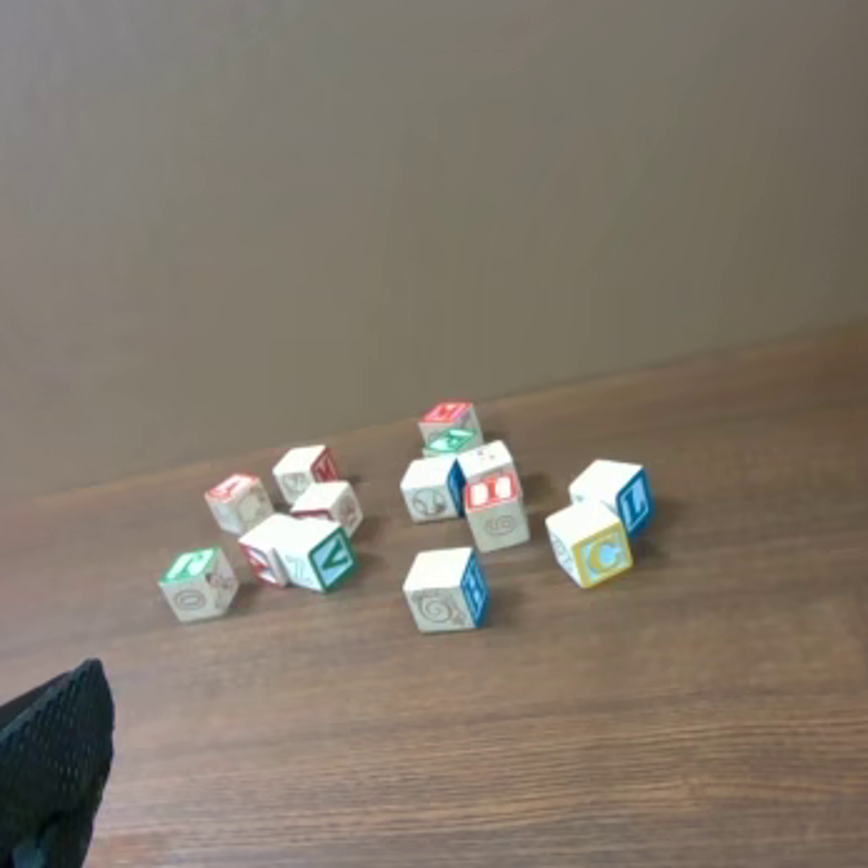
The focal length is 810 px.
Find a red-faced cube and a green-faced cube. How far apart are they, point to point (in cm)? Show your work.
Red-faced cube: at (496, 516), depth ≈ 44.9 cm
Green-faced cube: at (196, 581), depth ≈ 46.9 cm
Gap in the image plane ≈ 17.9 cm
Depth gap = 46.9 - 44.9 = 2.0 cm
Total distance = √(gap in the image plane² + depth gap²) = √(17.9² + 2.0²) = 18.0 cm
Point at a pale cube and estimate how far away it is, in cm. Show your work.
Location: (446, 584)
Edge pixels: (406, 594), (486, 586)
Apparent span = √((486 - 406)² + (594 - 586)²) = 80 px
True span ≈ 3.9 cm
Depth = focal length × true span / apparent span = 810 × 3.9 / 80 = 39.5 cm
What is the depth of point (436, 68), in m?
0.538
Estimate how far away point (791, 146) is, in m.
0.539
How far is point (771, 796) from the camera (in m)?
0.278
